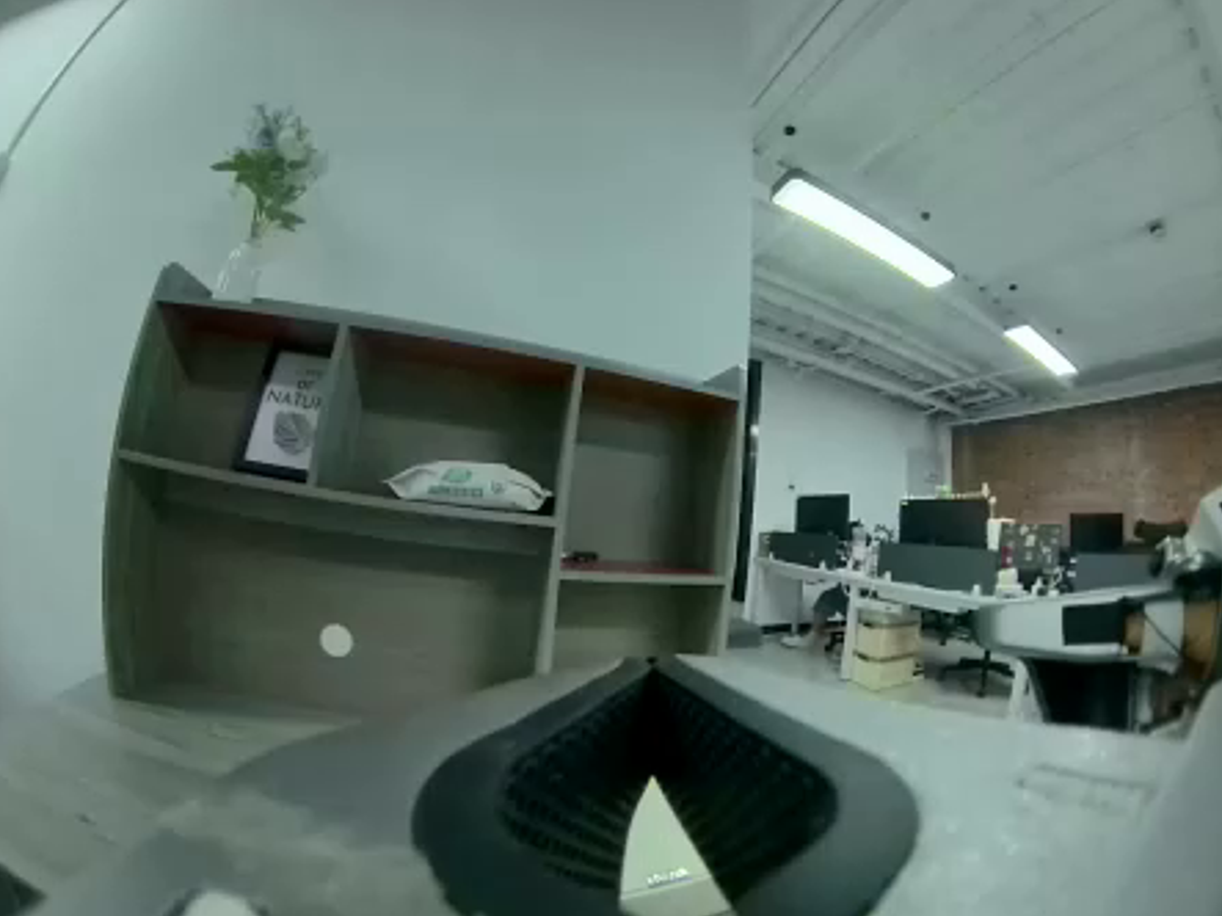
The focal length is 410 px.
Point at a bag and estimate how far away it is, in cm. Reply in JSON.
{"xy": [464, 484], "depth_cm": 49.5}
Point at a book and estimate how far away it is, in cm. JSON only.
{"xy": [288, 415], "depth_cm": 49.2}
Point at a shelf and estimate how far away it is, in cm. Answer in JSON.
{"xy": [409, 619], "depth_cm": 54.6}
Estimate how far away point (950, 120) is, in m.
1.358
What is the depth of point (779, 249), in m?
2.569
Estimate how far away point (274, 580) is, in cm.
47.9
